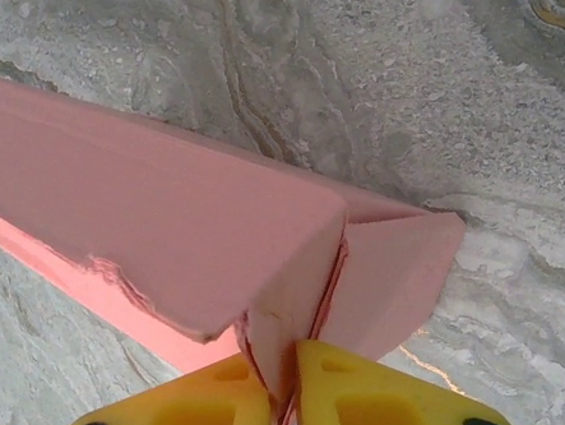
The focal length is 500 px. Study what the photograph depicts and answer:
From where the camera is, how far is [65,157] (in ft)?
0.358

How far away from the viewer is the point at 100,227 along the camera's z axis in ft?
0.286

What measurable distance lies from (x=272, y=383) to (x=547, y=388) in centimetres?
12.7

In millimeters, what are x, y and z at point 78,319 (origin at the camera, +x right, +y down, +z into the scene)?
(-118, 62, 290)

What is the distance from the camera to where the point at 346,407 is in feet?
0.241

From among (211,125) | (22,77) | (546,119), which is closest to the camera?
(546,119)

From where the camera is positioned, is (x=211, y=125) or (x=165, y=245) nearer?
(x=165, y=245)

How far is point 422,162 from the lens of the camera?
0.607 ft

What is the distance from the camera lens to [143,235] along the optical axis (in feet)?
0.278

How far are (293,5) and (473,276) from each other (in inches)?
5.20

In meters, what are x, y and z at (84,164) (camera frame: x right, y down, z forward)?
(-0.043, -0.010, 0.107)

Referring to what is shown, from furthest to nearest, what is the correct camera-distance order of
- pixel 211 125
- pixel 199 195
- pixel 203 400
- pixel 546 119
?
pixel 211 125 → pixel 546 119 → pixel 199 195 → pixel 203 400

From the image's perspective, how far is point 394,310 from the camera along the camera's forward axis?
0.143 metres

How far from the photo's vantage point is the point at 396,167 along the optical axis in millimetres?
190

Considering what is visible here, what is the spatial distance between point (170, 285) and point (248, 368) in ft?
0.066

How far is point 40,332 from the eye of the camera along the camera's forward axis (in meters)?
0.310

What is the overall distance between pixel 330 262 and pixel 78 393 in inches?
10.00

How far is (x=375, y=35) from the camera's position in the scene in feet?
0.628

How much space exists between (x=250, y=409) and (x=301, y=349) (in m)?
0.021

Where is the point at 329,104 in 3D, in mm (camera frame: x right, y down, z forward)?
(19, -45, 203)

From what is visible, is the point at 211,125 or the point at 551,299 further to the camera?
the point at 211,125

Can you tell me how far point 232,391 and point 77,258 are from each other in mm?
33

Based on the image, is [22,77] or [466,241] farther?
[22,77]
